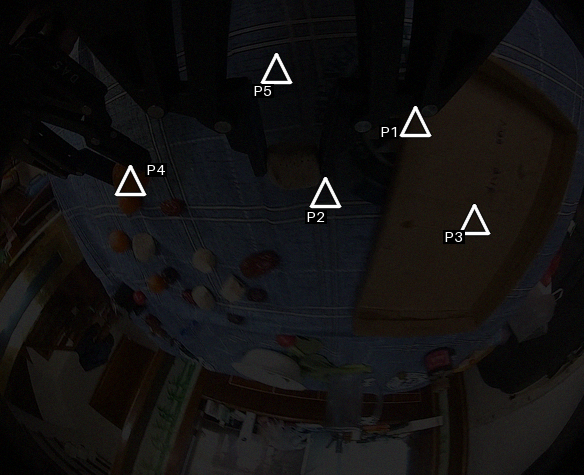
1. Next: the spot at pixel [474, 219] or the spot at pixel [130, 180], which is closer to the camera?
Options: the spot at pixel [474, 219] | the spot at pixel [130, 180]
the spot at pixel [130, 180]
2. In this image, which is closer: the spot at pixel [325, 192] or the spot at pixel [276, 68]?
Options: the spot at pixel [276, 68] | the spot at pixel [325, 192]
the spot at pixel [276, 68]
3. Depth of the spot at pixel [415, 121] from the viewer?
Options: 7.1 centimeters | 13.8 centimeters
13.8 centimeters
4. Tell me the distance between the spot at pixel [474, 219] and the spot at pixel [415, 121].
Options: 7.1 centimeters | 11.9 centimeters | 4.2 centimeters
11.9 centimeters
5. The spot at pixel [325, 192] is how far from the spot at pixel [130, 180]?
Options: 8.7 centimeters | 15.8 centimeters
15.8 centimeters
